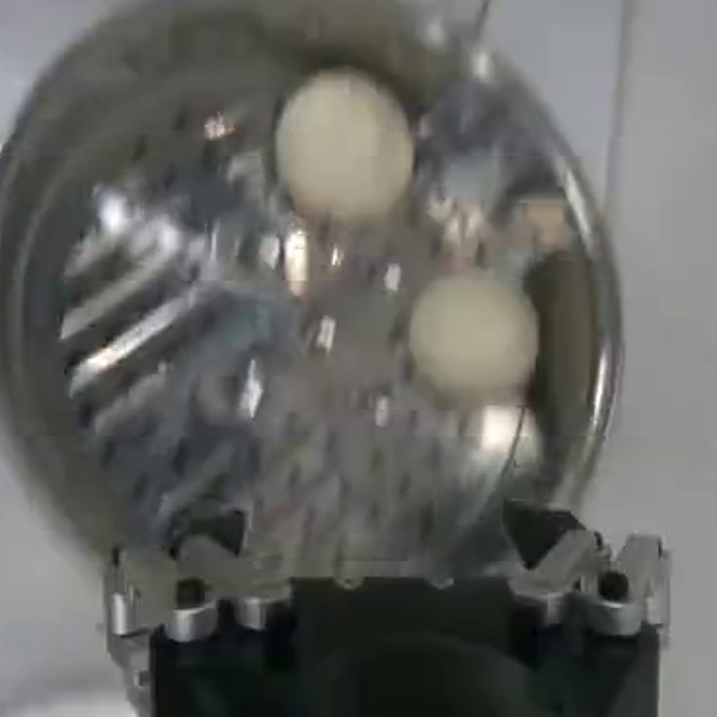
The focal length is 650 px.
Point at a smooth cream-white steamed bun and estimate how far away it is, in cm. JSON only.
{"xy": [341, 127], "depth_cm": 31.4}
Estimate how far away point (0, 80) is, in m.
0.448
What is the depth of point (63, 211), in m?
0.294
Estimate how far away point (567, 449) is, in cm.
32.2
